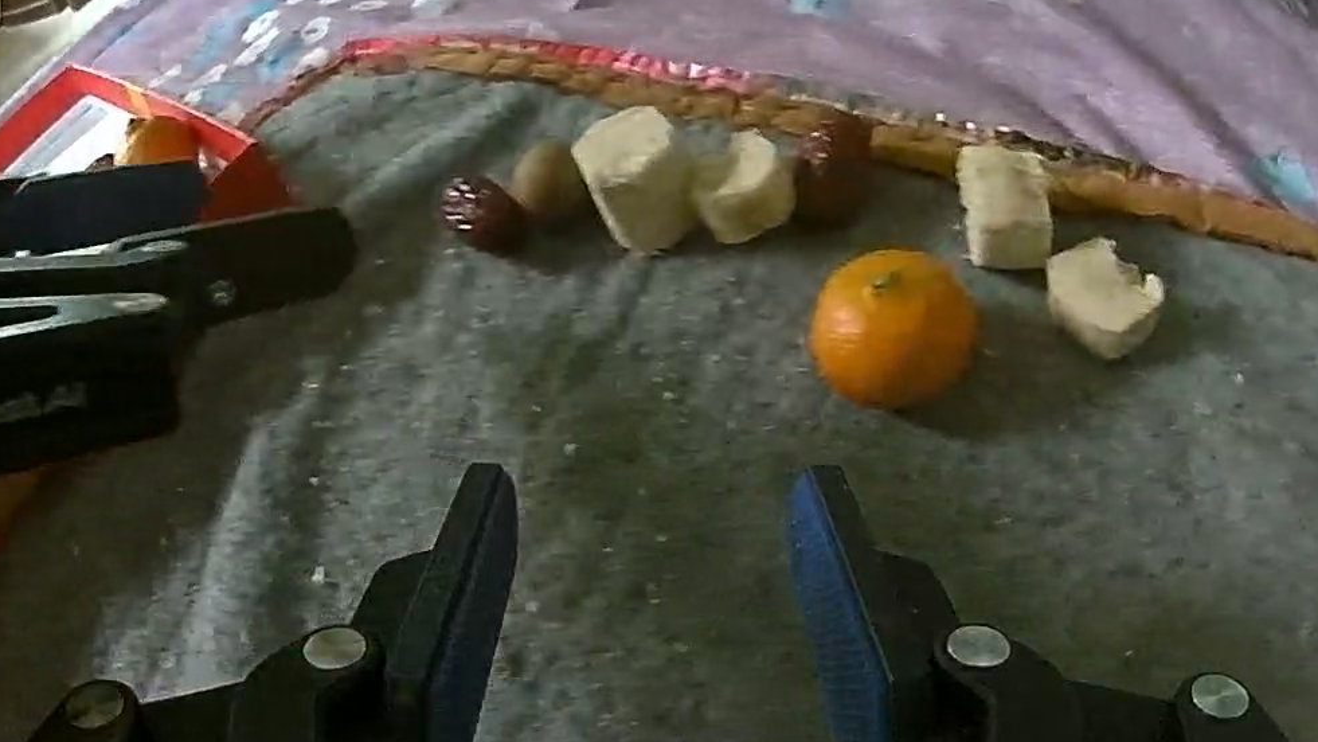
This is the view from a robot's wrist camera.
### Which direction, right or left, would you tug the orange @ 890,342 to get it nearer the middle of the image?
left

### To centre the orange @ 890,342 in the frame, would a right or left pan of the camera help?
right

